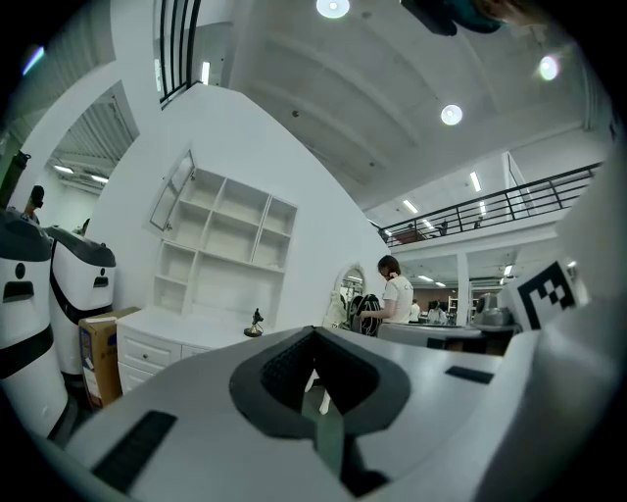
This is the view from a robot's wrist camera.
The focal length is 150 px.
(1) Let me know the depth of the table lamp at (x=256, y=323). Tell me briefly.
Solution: Relative to the camera, the table lamp at (x=256, y=323) sits at a depth of 99.4 centimeters.
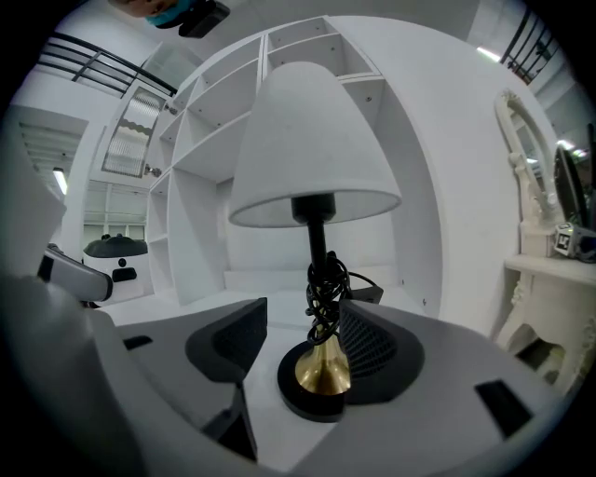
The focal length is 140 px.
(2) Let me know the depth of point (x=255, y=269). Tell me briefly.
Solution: Relative to the camera, point (x=255, y=269) sits at a depth of 56.1 centimeters.
